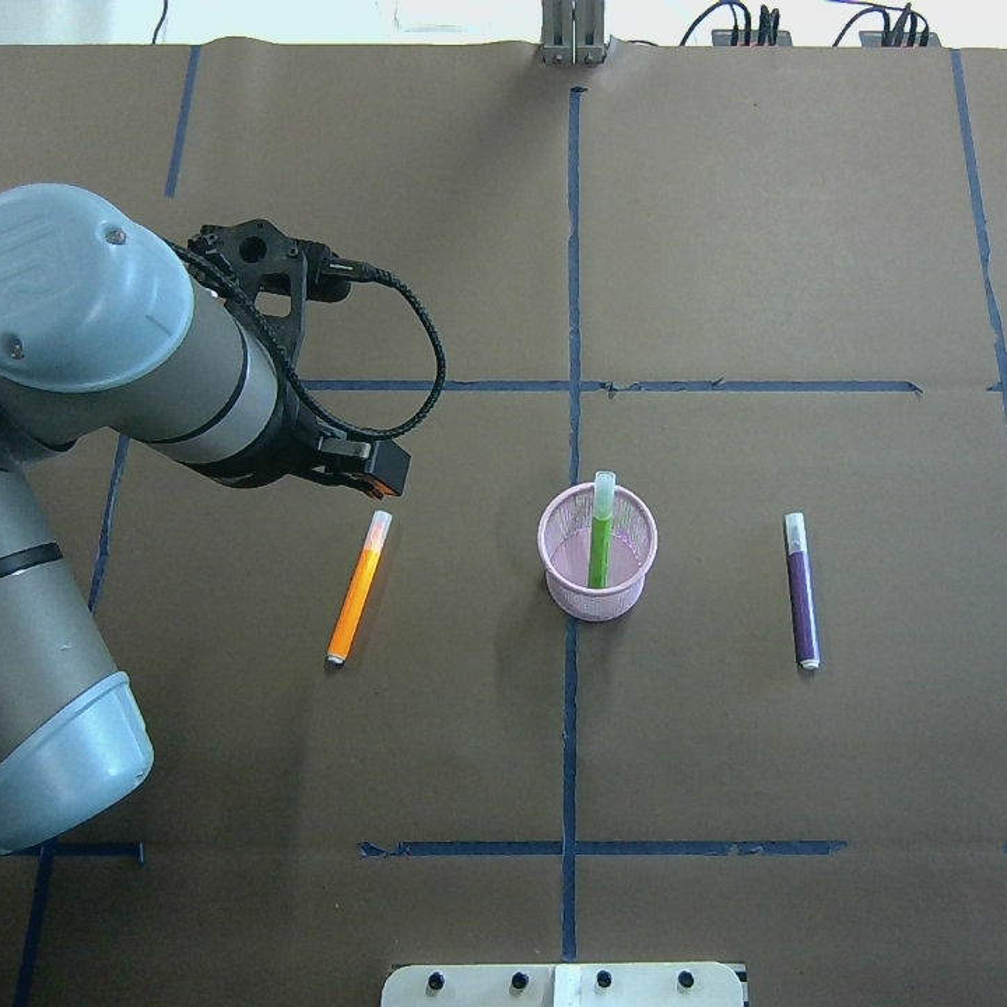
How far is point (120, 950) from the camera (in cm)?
72.8
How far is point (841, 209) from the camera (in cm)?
97.3
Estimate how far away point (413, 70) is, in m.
1.025
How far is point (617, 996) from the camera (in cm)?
70.4
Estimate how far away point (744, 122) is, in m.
1.011
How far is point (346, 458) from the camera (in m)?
0.569
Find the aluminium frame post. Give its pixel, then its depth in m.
(572, 32), 0.992 m
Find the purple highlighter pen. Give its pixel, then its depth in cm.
(796, 525), 85.2 cm
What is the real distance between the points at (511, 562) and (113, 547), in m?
0.339
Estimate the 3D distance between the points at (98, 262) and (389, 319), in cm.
57.8
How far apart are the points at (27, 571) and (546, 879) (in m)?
0.479
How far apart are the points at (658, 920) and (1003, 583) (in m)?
0.399
